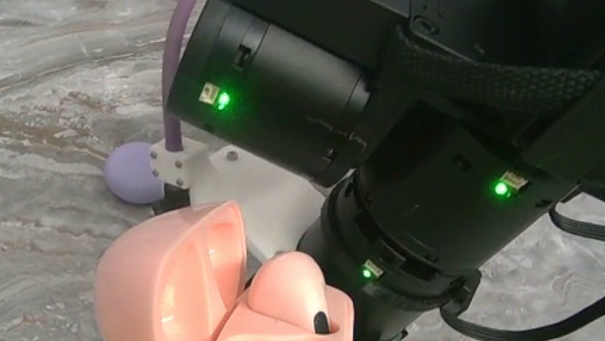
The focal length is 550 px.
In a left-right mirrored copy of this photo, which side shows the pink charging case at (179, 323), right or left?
right
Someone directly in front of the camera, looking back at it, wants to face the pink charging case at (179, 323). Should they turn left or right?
right
